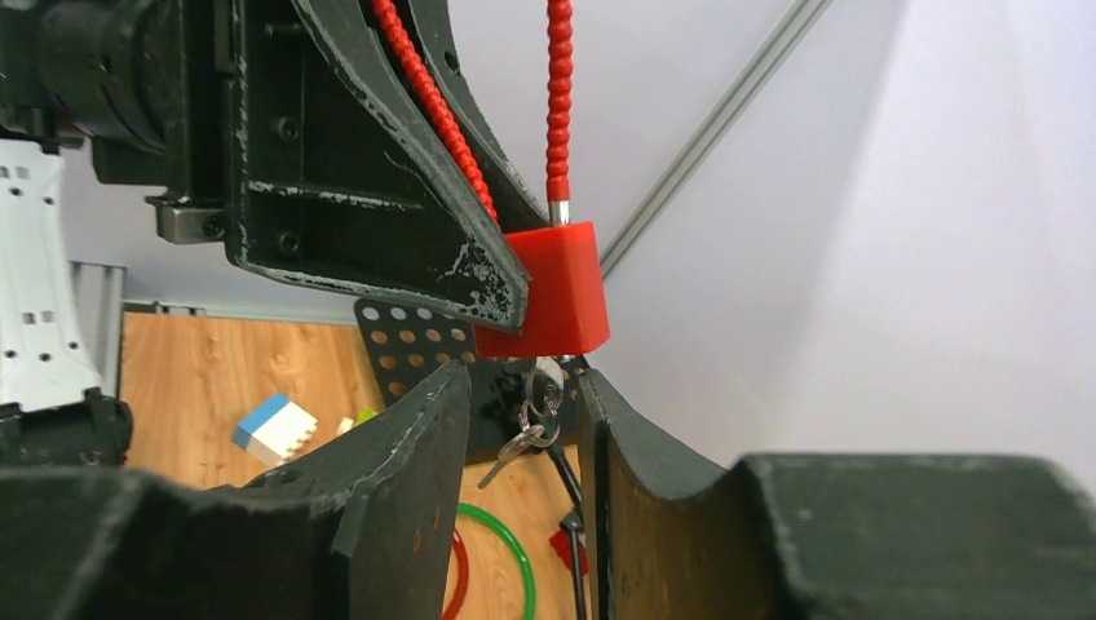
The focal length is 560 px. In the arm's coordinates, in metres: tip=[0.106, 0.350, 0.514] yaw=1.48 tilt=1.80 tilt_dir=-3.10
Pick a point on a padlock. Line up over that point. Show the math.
Padlock: at (565, 328)
Going straight down, the gripper lands at: (520, 373)
Gap right in the image ≈ -0.001 m
Gap up in the image ≈ -0.008 m (as if seen from straight overhead; perspective puts the point's pixel above the landing spot)
Image right, in the arm's axes = (cos(yaw), sin(yaw)) = (cos(1.48), sin(1.48)) = (0.091, 0.996)
Image up, in the arm's axes = (-sin(yaw), cos(yaw)) = (-0.996, 0.091)
Move = gap right × image right + gap up × image up = -0.001 × (0.091, 0.996) + (-0.008) × (-0.996, 0.091) = (0.008, -0.002) m
New position = tip + move = (0.106, 0.350) + (0.008, -0.002) = (0.114, 0.348) m
Distance to move = √(0.008² + (-0.002)²) = 0.008 m
Already lined up (within 0.02 m)? 0.008 < 0.02, so yes
